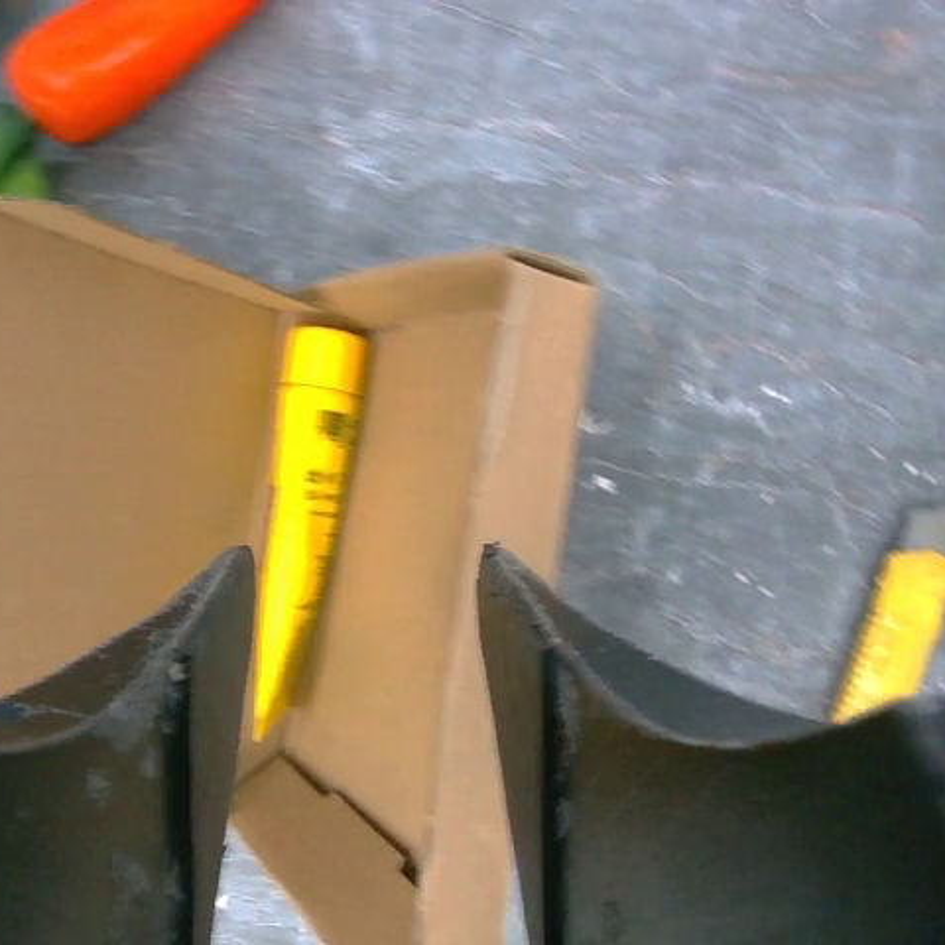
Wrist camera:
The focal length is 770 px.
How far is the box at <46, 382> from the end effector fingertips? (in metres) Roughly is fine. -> 0.12m.
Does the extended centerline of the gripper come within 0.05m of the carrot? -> No.
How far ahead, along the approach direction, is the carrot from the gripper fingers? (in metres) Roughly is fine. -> 0.25m.
